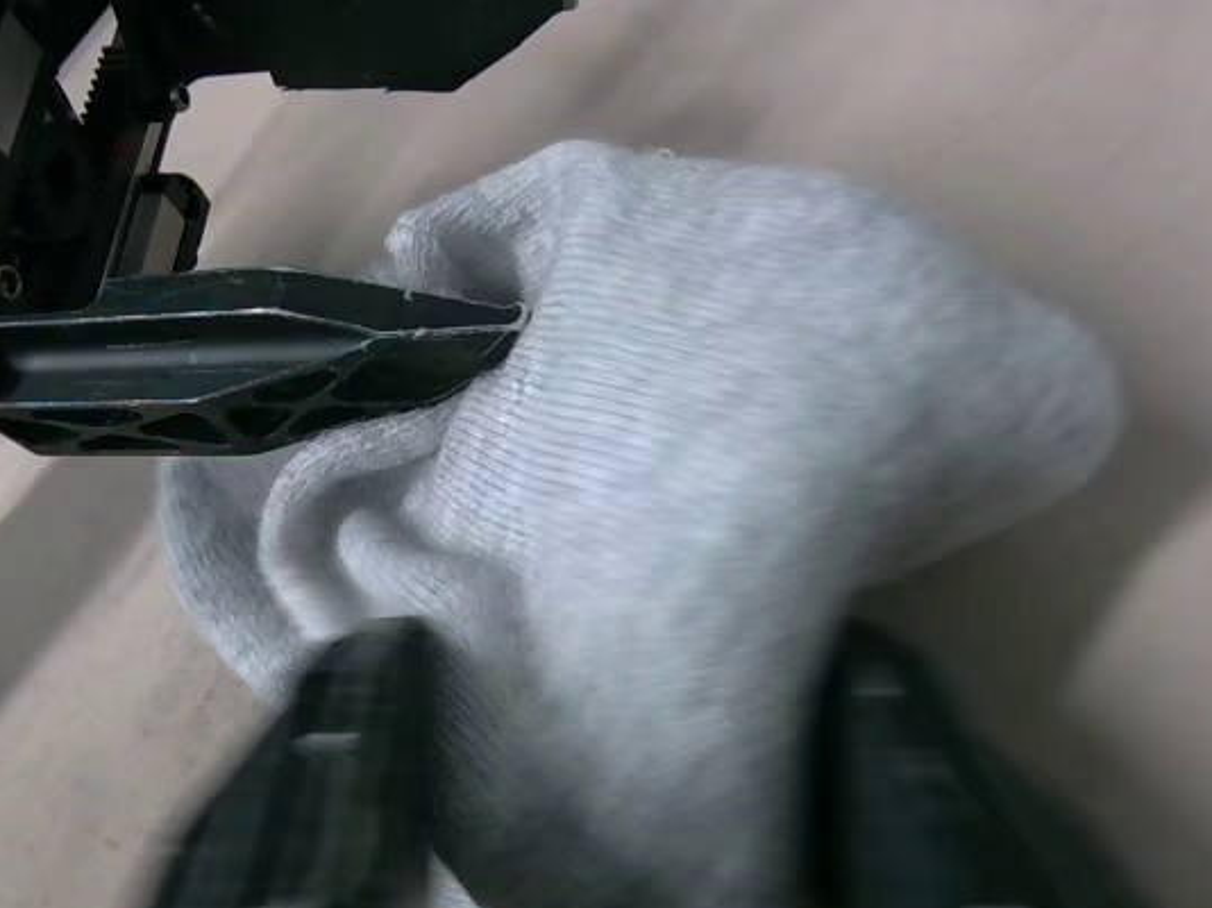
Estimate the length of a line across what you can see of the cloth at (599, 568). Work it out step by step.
True span: about 7.0 cm
Edges: (438, 807), (856, 188)
Span in the image = sqrt((856 - 438)^2 + (807 - 188)^2) = 747 px
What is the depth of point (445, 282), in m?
0.117
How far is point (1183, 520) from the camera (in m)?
0.086
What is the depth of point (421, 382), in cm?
11.3
